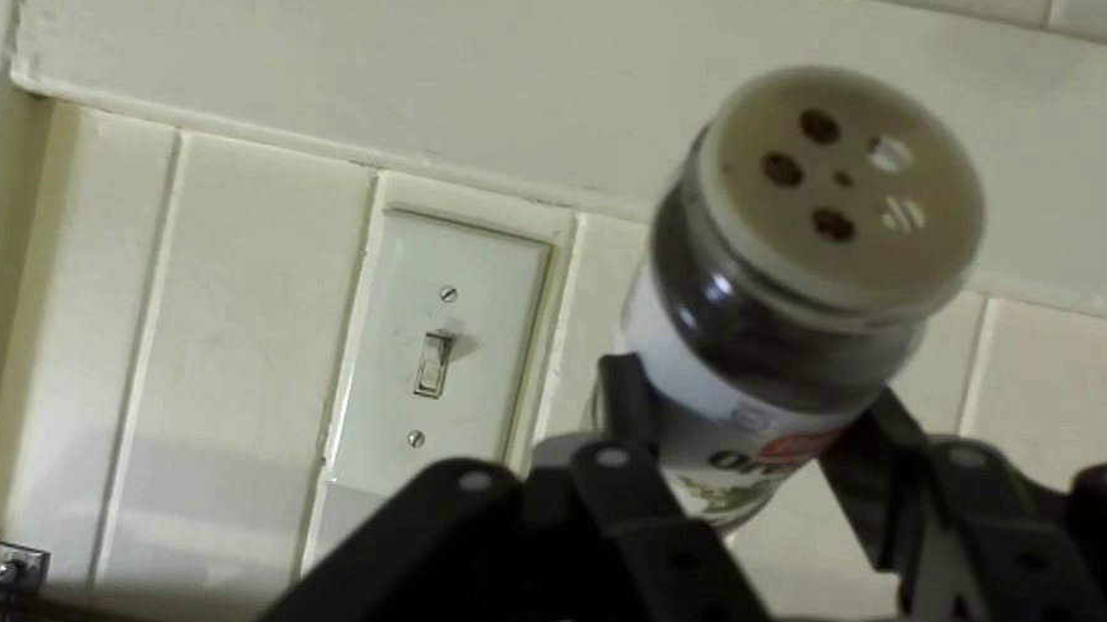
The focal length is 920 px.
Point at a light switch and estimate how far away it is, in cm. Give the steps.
Pixel: (453, 275)
Opposite edges: (351, 344), (521, 382)
Size in the image = sqrt((521 - 351)^2 + (382 - 344)^2) = 174 px
Actual size ≈ 6.7 cm
Distance = focal length * actual size / size in the image = 920 * 6.7 / 174 = 35.4 cm
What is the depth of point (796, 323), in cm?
12.1
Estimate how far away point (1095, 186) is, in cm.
34.0
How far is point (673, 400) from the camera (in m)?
0.148
